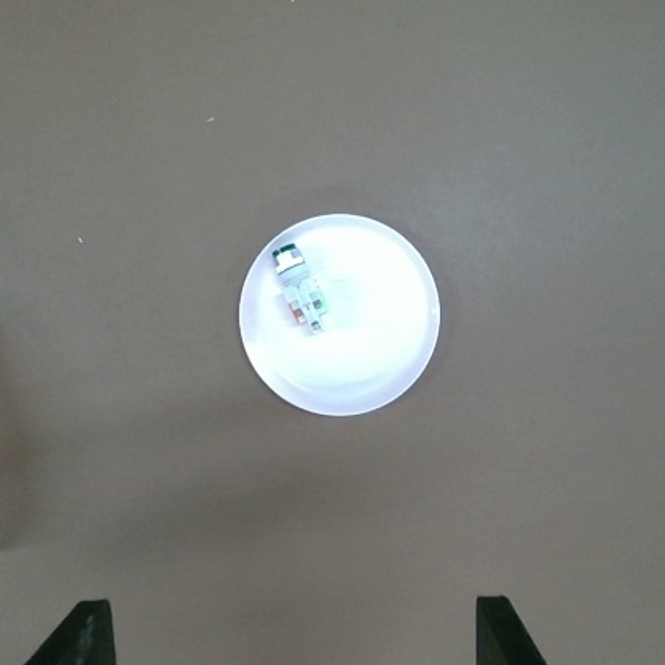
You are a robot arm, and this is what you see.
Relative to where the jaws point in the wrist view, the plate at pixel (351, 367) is 3 cm up.
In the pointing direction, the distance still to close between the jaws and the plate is 43 cm.
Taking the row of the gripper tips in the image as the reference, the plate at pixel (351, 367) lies above it.
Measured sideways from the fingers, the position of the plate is 3 cm to the right.
